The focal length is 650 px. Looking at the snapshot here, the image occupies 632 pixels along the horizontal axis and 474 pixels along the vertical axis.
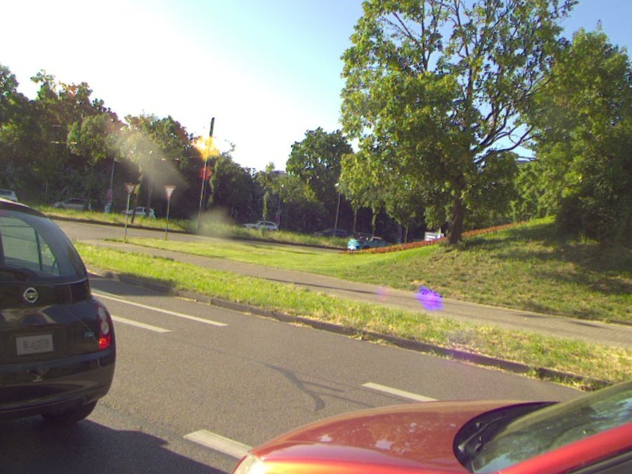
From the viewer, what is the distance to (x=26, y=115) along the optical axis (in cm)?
7190

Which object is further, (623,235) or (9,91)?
(9,91)

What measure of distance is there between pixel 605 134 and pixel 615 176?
132 centimetres

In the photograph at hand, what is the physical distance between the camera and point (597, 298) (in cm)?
1736

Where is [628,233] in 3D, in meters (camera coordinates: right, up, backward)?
(9.74, 0.09, -20.84)

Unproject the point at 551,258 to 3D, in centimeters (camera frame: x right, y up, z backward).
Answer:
(733, -67, -2078)

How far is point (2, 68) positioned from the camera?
238ft

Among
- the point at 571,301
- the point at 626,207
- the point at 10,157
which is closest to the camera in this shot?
the point at 571,301

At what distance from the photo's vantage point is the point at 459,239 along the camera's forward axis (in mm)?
24597

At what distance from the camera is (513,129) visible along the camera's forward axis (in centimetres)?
2518

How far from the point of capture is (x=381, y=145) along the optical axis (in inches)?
820

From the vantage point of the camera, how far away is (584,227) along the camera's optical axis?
881 inches

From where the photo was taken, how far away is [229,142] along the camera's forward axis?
50.3m

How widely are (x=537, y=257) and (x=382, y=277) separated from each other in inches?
201

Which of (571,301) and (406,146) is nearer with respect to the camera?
(571,301)

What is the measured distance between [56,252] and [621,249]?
19557mm

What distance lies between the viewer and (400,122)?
65.8ft

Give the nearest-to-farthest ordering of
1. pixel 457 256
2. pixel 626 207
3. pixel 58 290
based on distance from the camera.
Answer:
1. pixel 58 290
2. pixel 626 207
3. pixel 457 256

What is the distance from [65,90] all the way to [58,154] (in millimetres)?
8313

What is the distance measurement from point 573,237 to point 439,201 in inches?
775

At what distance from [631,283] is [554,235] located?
486 cm

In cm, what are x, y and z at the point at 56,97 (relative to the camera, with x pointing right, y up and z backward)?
(-2974, 1533, -7362)

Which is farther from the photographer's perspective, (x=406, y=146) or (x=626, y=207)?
(x=406, y=146)
